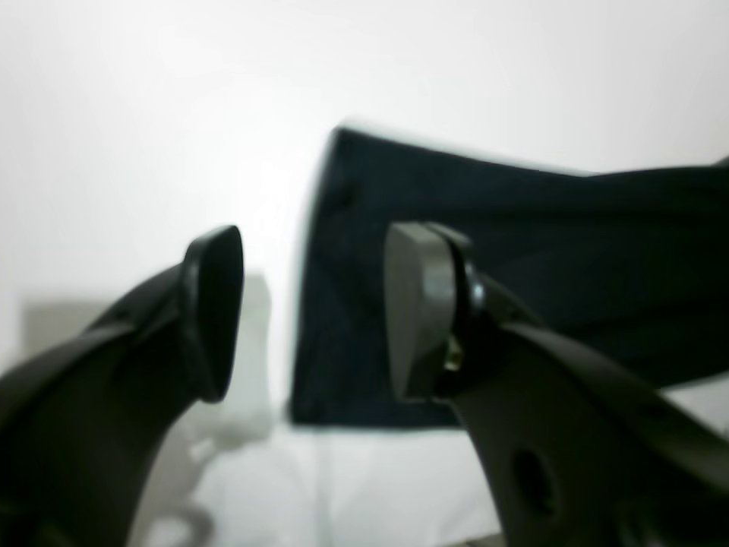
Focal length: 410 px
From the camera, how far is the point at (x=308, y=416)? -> 0.269 meters.
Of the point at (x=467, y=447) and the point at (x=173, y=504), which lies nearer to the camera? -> The point at (x=173, y=504).
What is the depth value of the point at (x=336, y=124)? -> 0.266 meters.
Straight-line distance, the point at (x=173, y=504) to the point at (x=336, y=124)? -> 0.260 meters.
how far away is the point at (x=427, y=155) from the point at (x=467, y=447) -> 0.214 meters.
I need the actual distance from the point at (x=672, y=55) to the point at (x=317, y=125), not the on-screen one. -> 0.310 meters.
